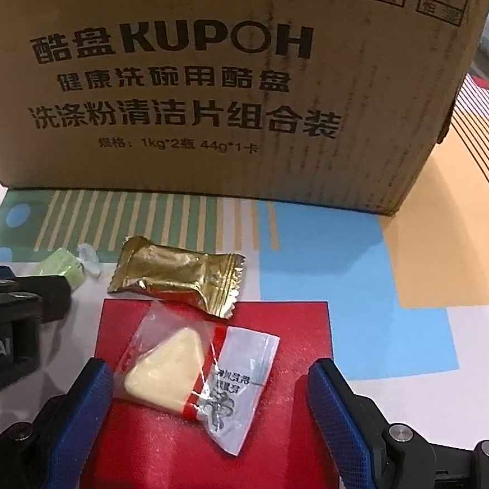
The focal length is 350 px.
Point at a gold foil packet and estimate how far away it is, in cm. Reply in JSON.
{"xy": [177, 275], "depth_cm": 14.0}
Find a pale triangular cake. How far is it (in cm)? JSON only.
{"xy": [172, 371], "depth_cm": 12.0}
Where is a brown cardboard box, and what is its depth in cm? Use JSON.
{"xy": [200, 68], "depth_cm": 10.8}
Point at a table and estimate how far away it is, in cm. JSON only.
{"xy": [485, 275], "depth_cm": 14.3}
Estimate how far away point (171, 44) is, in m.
0.100
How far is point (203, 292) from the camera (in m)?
0.136
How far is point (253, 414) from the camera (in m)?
0.113
